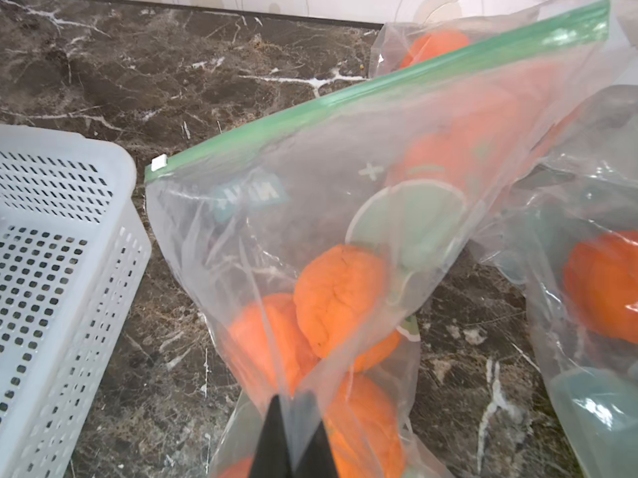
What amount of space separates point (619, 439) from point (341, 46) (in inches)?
16.38

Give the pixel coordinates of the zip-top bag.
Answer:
(281, 214)

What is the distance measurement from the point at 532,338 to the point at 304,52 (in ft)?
1.192

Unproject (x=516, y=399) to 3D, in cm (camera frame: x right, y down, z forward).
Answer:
(14.0, 10.6, 25.5)

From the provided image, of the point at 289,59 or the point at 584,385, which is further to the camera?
the point at 289,59

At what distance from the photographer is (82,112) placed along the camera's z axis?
39.7 centimetres

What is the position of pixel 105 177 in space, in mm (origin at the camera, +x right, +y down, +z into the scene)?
(-172, -46, 252)

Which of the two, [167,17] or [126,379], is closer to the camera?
[126,379]

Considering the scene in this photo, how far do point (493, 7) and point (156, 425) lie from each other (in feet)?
1.767

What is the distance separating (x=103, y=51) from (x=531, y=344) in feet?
1.946

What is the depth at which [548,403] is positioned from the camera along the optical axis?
253 mm

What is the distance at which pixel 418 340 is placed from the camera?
0.272 metres

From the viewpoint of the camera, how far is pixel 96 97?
0.404 m

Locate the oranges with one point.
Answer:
[340, 301]

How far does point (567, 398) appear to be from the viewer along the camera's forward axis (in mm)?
251

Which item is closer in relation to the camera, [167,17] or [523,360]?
[523,360]

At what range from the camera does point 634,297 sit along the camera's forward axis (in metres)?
0.215

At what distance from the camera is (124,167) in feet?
0.737

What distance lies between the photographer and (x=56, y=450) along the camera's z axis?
22.4 centimetres
